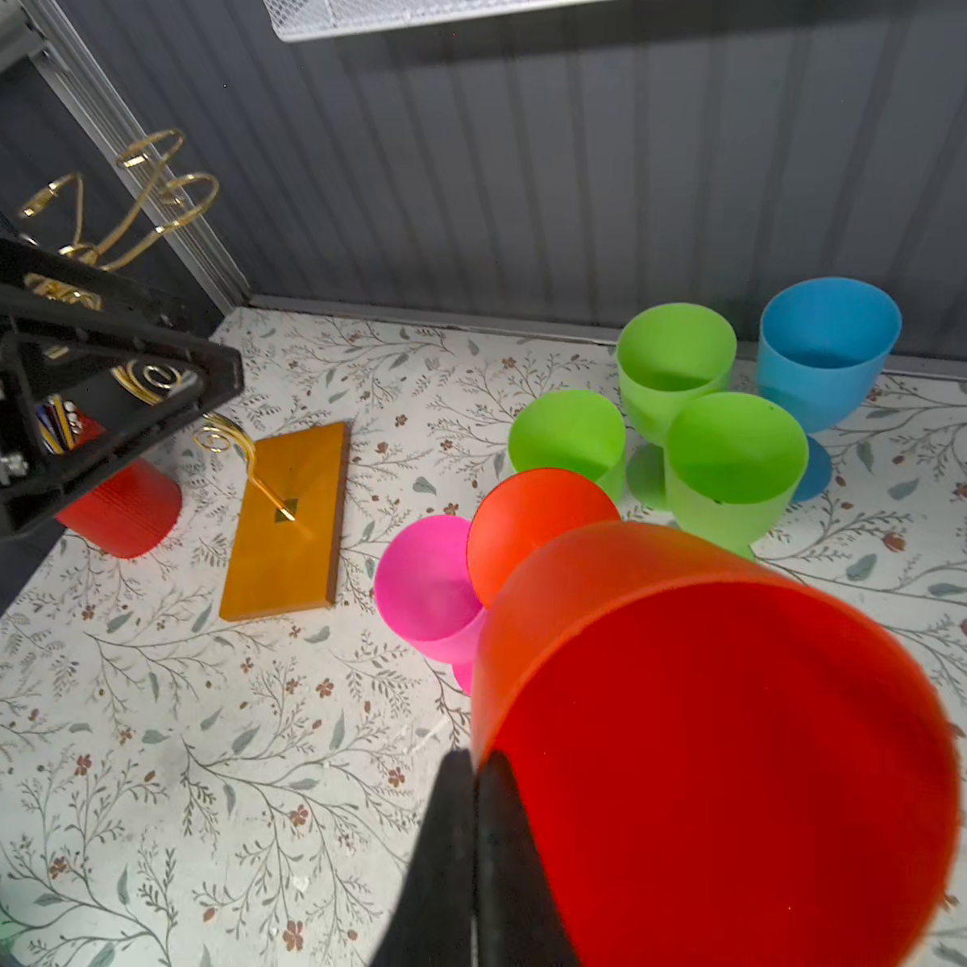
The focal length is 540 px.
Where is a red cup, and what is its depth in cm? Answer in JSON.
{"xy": [691, 840], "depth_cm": 12.5}
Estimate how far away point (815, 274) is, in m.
0.52
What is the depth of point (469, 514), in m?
0.56
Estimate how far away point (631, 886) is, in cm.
12.0
